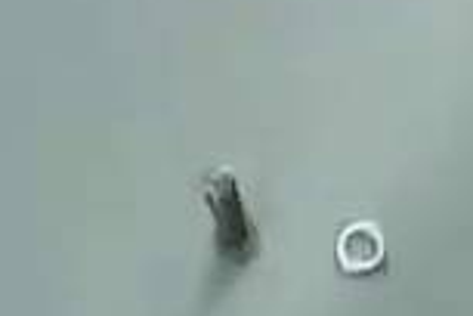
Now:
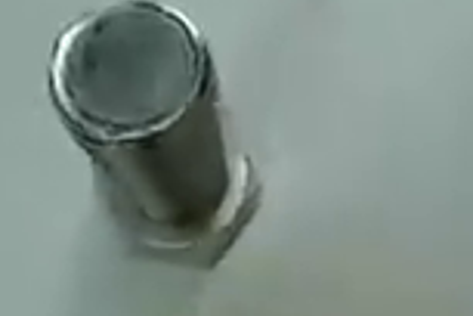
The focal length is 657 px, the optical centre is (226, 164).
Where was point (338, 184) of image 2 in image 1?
out of view
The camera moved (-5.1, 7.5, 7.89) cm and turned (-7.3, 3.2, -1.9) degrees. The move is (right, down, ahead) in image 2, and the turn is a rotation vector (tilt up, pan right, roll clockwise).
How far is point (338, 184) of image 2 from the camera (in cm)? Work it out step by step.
In image 1: out of view, so can't triangulate
Depth ≈ 13.7 cm
